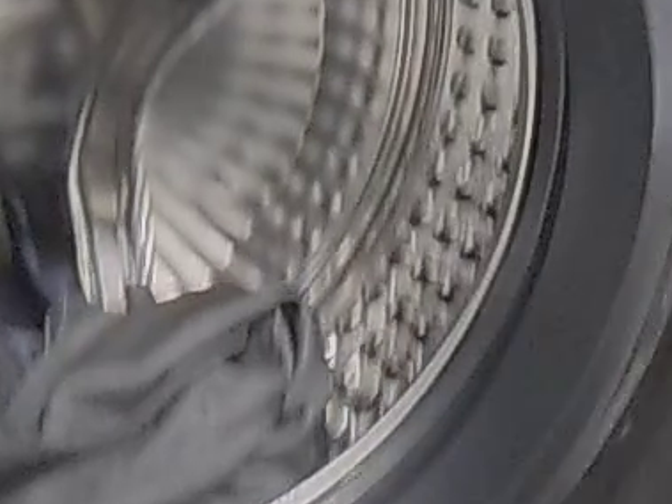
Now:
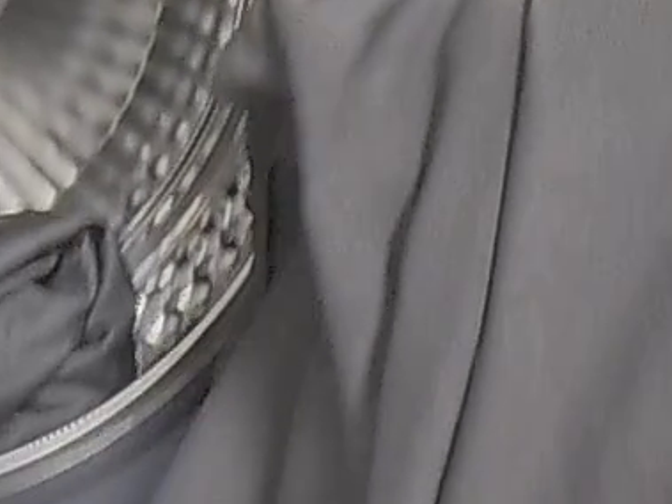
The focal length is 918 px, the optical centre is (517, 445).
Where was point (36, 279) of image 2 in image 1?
[226, 358]
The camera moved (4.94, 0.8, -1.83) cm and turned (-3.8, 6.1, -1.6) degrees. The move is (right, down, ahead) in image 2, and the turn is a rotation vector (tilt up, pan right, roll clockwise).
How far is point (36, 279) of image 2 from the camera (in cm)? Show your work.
Match in image 1: (226, 358)
Lens distortion: too large to triangulate
Depth by eye ≈ 34.7 cm
